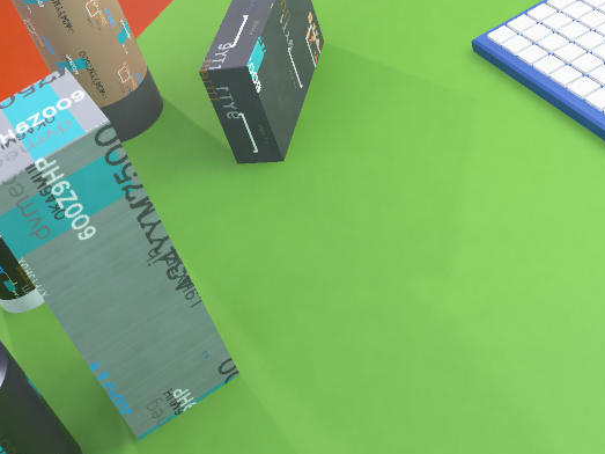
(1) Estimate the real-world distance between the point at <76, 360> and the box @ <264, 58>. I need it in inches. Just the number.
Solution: 10.0
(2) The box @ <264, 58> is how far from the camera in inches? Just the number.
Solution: 28.1
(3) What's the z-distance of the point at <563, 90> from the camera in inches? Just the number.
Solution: 27.4
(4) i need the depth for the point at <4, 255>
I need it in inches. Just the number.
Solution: 26.4
